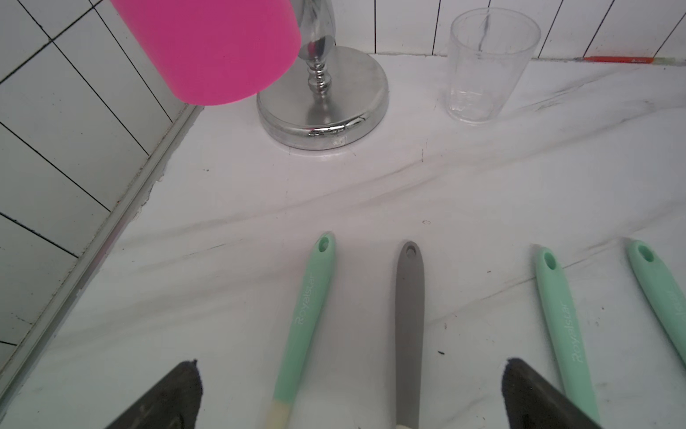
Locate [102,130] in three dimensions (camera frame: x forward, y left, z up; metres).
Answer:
(0.334, 0.270, 0.089)

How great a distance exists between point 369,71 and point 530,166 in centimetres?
18.4

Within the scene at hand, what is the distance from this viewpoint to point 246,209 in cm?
26.2

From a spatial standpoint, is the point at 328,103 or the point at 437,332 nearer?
the point at 437,332

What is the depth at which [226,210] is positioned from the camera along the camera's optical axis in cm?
26.3

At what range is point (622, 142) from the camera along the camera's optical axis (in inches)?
10.55

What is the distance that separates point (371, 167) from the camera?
27.5cm

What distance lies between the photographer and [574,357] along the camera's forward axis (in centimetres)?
17.9

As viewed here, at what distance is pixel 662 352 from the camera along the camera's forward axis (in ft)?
0.60

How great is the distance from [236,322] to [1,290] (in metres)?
0.24

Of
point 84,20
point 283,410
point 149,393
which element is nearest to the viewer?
point 149,393

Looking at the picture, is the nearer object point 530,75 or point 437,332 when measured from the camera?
point 437,332

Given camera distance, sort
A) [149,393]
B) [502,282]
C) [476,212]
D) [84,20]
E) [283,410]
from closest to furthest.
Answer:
1. [149,393]
2. [283,410]
3. [502,282]
4. [476,212]
5. [84,20]

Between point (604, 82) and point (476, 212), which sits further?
point (604, 82)

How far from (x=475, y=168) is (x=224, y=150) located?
242 millimetres

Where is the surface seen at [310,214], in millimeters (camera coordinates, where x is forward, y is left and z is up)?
(253, 27, 0)

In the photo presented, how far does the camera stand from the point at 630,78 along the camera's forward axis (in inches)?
12.19

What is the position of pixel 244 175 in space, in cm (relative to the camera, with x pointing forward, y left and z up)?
(28.2, 9.2, 3.5)

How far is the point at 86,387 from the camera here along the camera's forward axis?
20.0 centimetres

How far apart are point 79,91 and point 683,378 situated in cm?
53.2

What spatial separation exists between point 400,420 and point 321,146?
21.6 centimetres

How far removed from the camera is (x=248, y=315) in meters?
0.21

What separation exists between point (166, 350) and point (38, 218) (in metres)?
0.21
